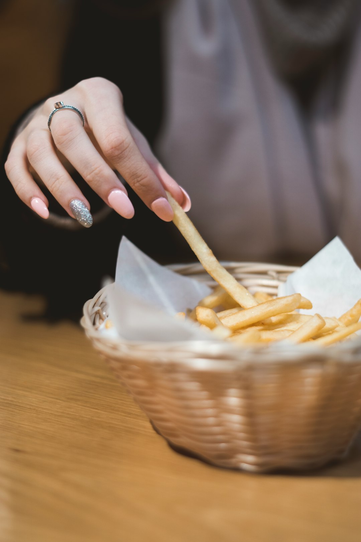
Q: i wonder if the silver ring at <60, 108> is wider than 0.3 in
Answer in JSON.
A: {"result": true}
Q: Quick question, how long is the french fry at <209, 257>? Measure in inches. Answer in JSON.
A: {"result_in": 3.1}
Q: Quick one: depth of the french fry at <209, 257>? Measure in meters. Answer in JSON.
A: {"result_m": 0.413}
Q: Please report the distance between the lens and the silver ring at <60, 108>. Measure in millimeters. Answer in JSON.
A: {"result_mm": 434}
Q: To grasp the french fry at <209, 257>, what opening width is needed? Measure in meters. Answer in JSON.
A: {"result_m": 0.008}
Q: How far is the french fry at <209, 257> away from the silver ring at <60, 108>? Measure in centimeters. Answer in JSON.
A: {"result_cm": 12.5}
